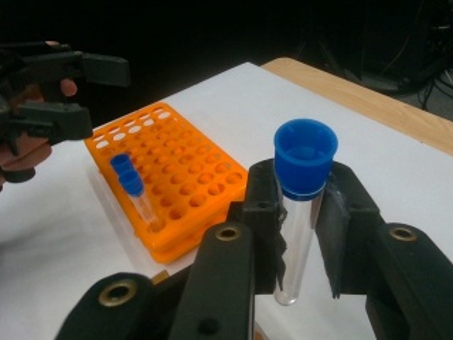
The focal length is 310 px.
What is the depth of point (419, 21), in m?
1.354
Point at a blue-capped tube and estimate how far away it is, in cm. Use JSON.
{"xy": [130, 180], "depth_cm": 23.9}
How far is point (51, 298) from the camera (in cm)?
29.8
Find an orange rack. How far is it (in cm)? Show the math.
Position in the image: (193, 176)
Endpoints: (120, 203), (218, 147)
Size in the image = √((218 - 120)² + (203 - 147)²) = 113 px
Actual size ≈ 12.1 cm
Distance = focal length × actual size / size in the image = 310 × 12.1 / 113 = 33.2 cm
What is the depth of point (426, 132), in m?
0.448
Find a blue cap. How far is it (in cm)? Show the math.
Position in the image: (306, 142)
Endpoints: (306, 119), (306, 199)
Size in the image = 199 - 119 = 80 px
Actual size ≈ 1.9 cm
Distance = focal length × actual size / size in the image = 310 × 1.9 / 80 = 7.4 cm
